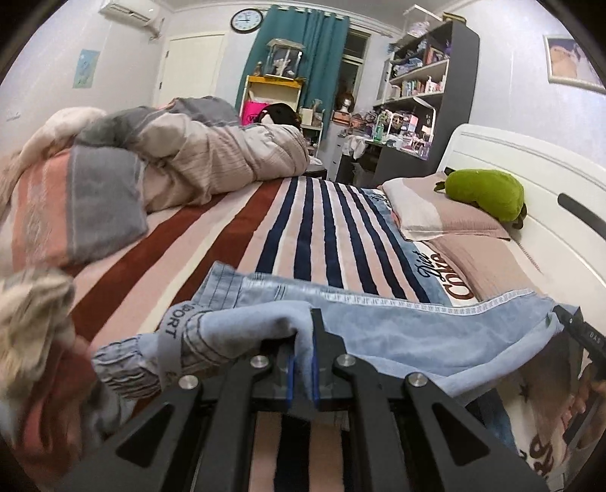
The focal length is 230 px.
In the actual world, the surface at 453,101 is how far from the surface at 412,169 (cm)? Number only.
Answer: 61
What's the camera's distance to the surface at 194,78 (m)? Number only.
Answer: 2.11
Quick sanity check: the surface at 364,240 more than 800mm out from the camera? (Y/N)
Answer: N
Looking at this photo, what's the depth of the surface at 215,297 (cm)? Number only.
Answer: 31
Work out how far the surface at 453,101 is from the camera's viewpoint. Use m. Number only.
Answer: 1.02
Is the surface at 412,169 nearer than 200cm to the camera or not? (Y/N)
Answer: Y
